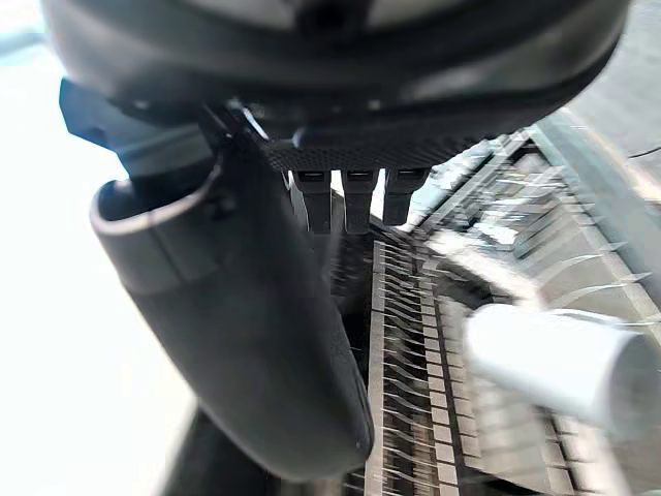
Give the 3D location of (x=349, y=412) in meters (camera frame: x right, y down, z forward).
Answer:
(0.004, 0.044, 0.086)

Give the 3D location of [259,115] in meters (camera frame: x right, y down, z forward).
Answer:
(-0.013, -0.024, 0.054)

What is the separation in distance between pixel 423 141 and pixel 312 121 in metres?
0.025

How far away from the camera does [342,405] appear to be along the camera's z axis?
8.4cm

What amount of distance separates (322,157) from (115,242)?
0.048 metres

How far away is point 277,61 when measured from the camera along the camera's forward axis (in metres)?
0.045

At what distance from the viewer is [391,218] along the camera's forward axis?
5.65 inches

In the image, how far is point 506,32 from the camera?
4.5 cm

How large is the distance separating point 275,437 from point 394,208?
0.319ft

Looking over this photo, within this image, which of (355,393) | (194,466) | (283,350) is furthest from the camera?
(194,466)

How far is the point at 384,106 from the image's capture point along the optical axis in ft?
0.177

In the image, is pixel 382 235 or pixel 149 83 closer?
pixel 149 83

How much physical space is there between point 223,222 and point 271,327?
23 millimetres

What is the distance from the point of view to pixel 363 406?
9.5 cm

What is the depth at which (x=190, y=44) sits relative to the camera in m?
0.043

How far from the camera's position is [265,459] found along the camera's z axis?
8.1 cm

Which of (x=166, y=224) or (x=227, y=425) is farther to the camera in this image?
(x=227, y=425)

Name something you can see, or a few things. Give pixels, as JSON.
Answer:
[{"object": "cup", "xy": [558, 363]}]
